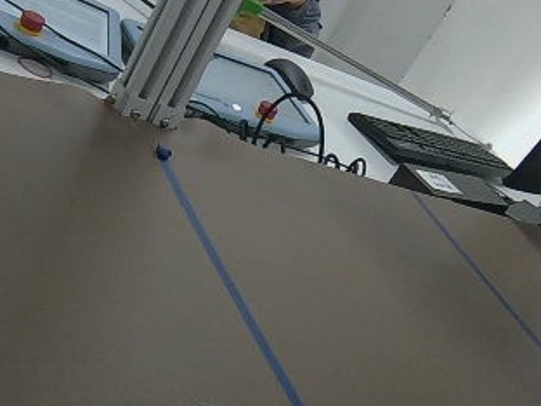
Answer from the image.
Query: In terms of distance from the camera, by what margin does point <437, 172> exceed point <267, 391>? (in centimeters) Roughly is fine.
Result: 77 cm
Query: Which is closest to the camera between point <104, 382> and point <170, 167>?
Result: point <104, 382>
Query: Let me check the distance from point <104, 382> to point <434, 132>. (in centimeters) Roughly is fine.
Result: 133 cm
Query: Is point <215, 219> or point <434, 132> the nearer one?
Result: point <215, 219>
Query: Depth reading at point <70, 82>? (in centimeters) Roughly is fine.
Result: 103 cm
